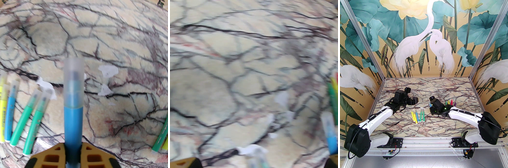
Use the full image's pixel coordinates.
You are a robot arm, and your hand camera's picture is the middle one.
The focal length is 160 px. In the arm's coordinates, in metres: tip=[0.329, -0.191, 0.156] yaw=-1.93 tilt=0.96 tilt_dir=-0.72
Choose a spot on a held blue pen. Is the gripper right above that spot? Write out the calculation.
Held blue pen: at (329, 131)
Going straight down, the gripper lands at: (209, 154)
Offset right in the picture ≈ 0.142 m
Offset up in the picture ≈ 0.030 m
Picture right, in the arm's axes = (cos(yaw), sin(yaw)) = (cos(-1.93), sin(-1.93)) = (-0.352, -0.936)
Picture up, in the arm's axes = (-sin(yaw), cos(yaw)) = (0.936, -0.352)
Move = offset right × picture right + offset up × picture up = 0.142 × (-0.352, -0.936) + 0.030 × (0.936, -0.352) = (-0.022, -0.143) m
New position = tip + move = (0.329, -0.191) + (-0.022, -0.143) = (0.307, -0.334) m
Length of the move = √((-0.022)² + (-0.143)²) = 0.145 m
Lined up (within 0.02 m)? 0.145 ≥ 0.02, so no
